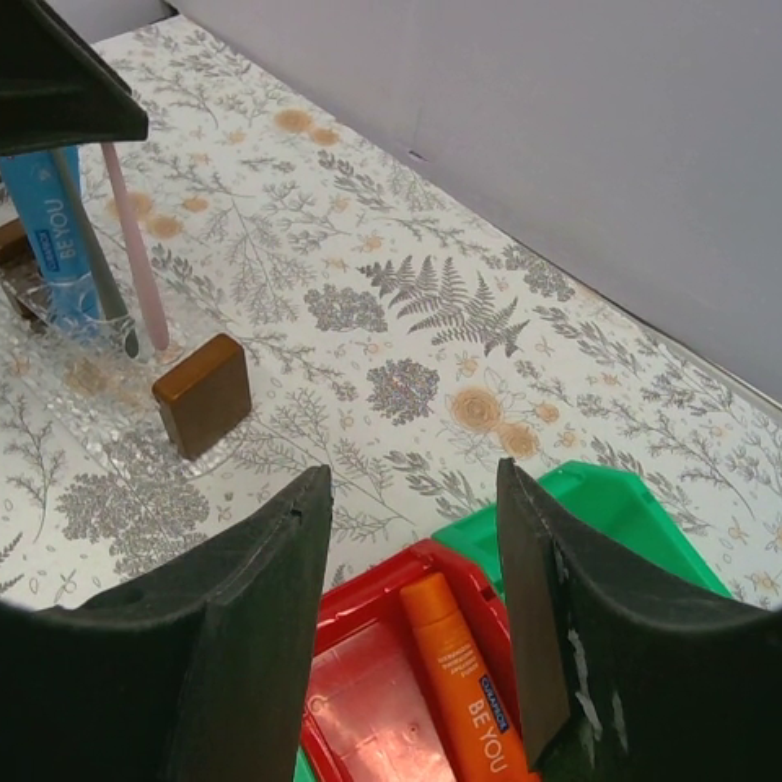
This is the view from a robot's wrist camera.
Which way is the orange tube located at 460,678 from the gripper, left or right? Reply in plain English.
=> To grasp the orange tube located at 460,678, the jaws have to slide right.
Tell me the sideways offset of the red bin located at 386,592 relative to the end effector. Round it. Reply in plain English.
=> Compared with the fingertips, the red bin located at 386,592 sits off to the side by 0.02m left.
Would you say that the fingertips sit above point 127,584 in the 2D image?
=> Yes.
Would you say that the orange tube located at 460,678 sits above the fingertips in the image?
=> No.
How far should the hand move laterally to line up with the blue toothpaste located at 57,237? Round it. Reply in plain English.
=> To line the gripper up with the blue toothpaste located at 57,237, it needs to move 0.23m left.
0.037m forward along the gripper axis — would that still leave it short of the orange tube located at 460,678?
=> No.
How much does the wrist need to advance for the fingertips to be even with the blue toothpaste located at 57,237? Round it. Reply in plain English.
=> Projected onto the approach axis, the distance from the fingertips to the blue toothpaste located at 57,237 comes to 0.25m.
